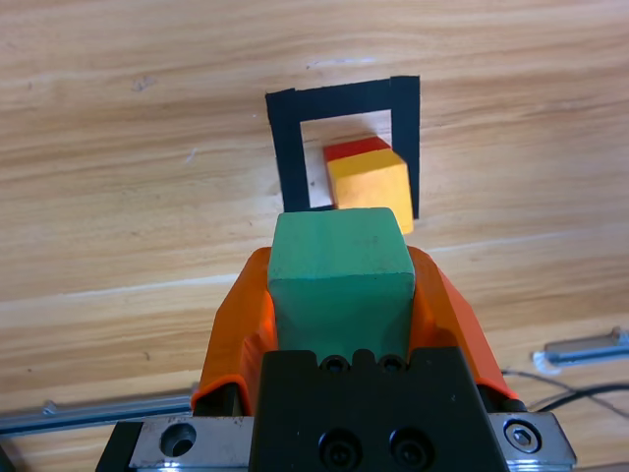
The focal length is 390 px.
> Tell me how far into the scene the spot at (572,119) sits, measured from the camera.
27.3 cm
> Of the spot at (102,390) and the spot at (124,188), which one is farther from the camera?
The spot at (102,390)
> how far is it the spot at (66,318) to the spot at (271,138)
22.7 cm
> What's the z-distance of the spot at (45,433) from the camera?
36.3 cm
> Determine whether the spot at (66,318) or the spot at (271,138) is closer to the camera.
The spot at (271,138)
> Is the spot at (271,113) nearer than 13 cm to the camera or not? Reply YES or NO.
NO
